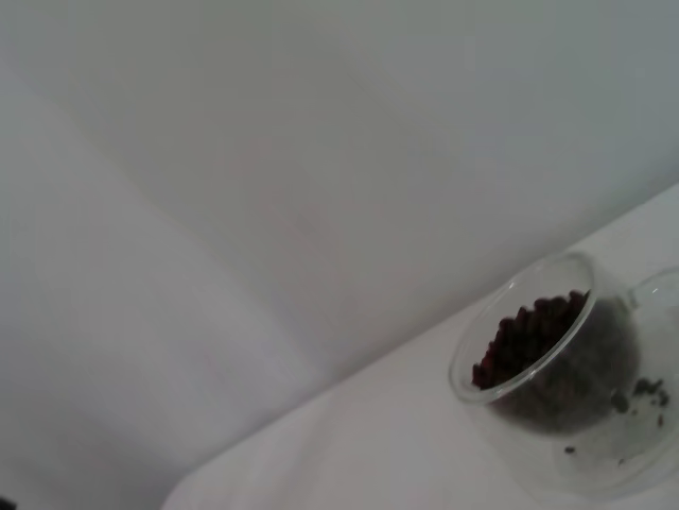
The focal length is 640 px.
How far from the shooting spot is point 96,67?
51.0cm

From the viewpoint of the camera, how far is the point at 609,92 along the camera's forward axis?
430 millimetres

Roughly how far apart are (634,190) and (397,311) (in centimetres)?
23.0

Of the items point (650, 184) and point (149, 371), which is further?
point (149, 371)

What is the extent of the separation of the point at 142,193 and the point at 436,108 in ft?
0.912

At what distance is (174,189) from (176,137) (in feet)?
0.177

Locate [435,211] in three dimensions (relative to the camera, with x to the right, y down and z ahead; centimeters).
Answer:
(7.2, -3.6, 51.9)

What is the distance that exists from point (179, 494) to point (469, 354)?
678 millimetres

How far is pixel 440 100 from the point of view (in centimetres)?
45.9

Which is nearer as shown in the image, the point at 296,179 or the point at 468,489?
the point at 468,489

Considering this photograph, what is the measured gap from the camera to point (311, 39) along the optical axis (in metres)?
0.453

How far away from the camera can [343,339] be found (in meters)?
0.639

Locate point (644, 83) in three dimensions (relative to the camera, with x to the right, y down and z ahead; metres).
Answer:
(0.193, -0.112, 0.421)

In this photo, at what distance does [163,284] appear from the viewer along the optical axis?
648 mm

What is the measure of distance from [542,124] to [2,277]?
572 mm

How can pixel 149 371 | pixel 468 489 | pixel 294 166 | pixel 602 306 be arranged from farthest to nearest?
pixel 149 371 > pixel 294 166 > pixel 468 489 > pixel 602 306

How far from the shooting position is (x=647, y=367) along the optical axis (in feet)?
1.049

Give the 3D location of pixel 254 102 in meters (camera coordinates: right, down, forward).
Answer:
(-0.071, -0.118, 0.495)

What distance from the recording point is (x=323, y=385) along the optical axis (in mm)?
692

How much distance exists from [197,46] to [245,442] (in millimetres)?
503

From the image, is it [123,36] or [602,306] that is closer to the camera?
[602,306]

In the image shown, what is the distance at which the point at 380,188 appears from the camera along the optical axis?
517mm

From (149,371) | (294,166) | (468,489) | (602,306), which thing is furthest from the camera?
(149,371)
